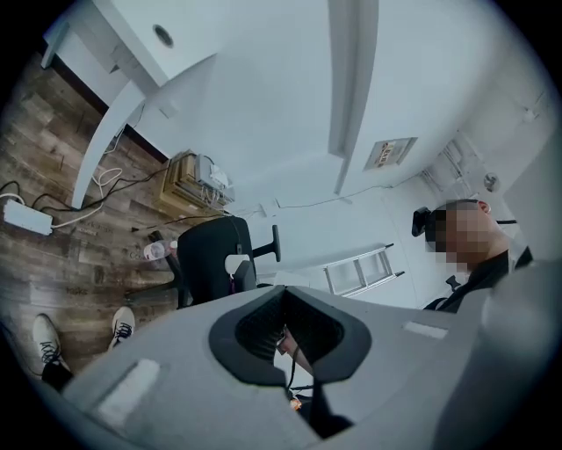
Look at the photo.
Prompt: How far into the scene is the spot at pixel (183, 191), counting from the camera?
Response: Roughly 73.0 centimeters

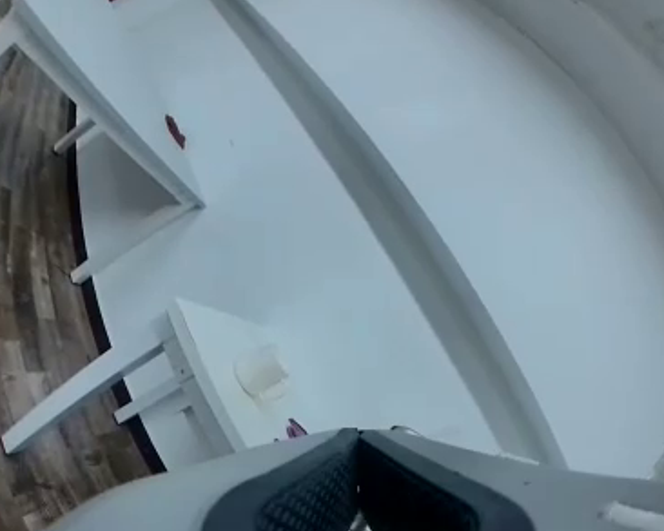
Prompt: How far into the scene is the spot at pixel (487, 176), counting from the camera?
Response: Roughly 102.5 centimeters

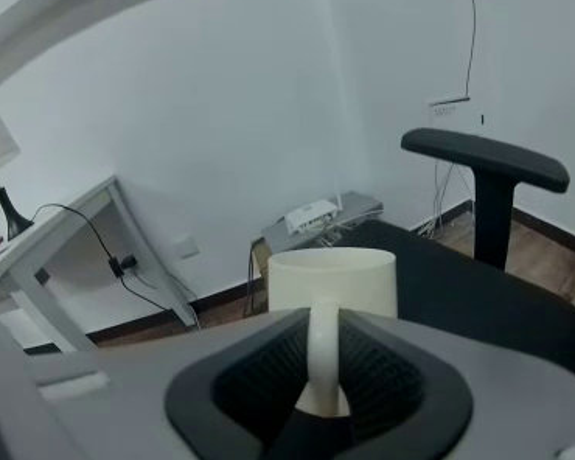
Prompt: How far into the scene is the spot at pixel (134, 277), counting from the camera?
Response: Roughly 98.8 centimeters

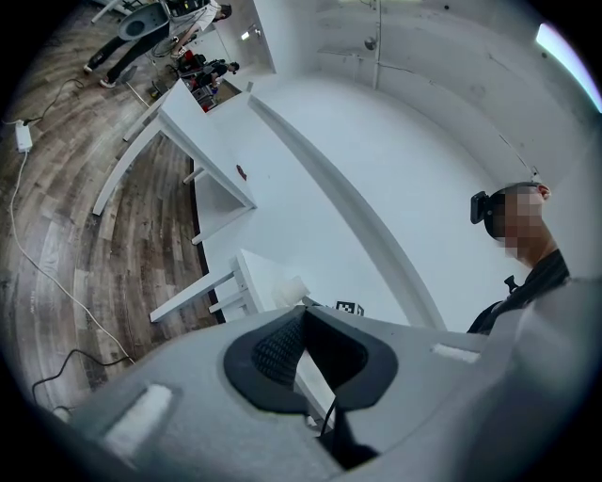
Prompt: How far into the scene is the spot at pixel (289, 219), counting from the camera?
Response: Roughly 113.0 centimeters

